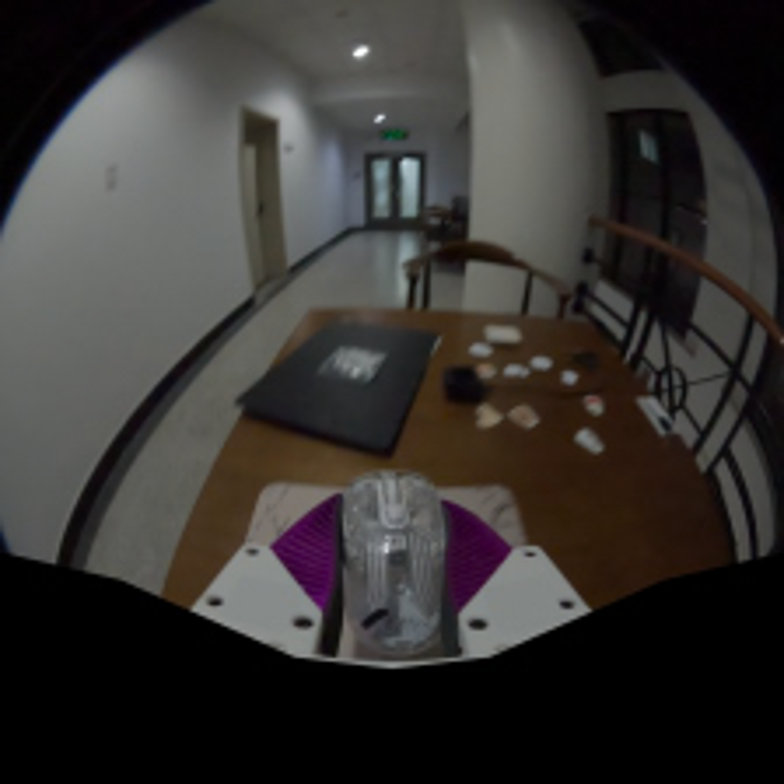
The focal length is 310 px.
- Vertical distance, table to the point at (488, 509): 0.0 centimetres
